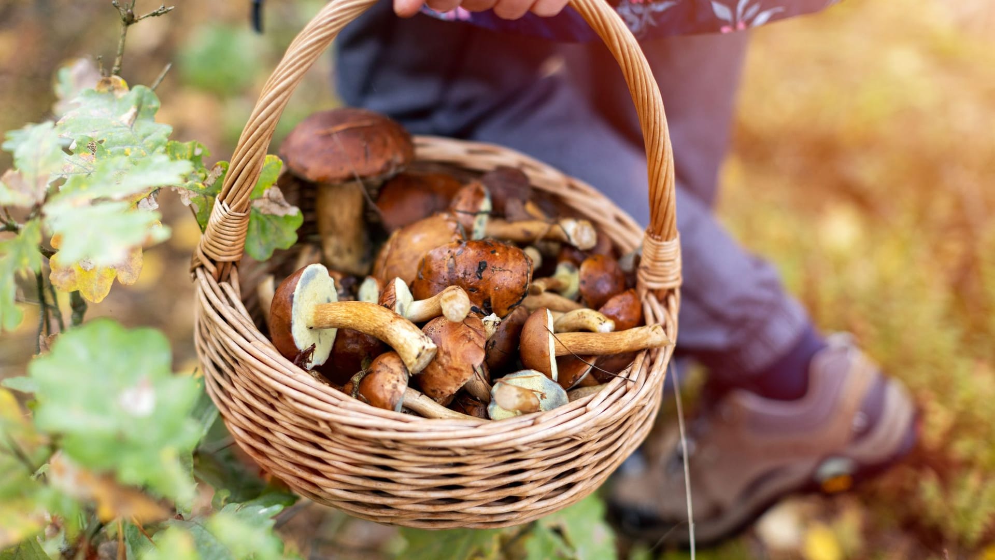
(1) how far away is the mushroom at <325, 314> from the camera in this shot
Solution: about 46.1 centimetres
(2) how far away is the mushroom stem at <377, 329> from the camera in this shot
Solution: about 45.6 centimetres
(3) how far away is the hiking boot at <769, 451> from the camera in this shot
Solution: about 75.7 centimetres
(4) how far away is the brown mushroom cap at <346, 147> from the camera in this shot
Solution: about 53.4 centimetres
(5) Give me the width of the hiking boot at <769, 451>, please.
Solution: about 10.6 centimetres
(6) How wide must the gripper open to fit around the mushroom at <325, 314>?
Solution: about 5.3 centimetres
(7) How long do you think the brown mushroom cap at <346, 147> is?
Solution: about 9.1 centimetres
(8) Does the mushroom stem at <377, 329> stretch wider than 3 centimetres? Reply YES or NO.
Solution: NO
